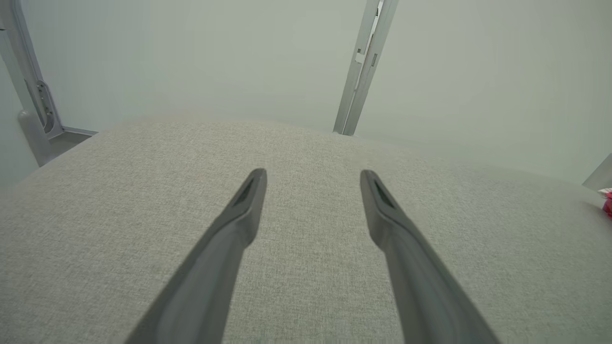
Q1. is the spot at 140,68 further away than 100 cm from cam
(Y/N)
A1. N

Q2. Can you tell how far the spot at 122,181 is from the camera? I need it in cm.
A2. 25.3 cm

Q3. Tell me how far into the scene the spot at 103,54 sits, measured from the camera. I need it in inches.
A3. 27.4 in

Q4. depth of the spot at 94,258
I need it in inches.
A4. 7.0 in

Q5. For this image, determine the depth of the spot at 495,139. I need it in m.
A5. 0.772 m

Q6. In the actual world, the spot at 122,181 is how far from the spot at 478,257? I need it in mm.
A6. 402 mm

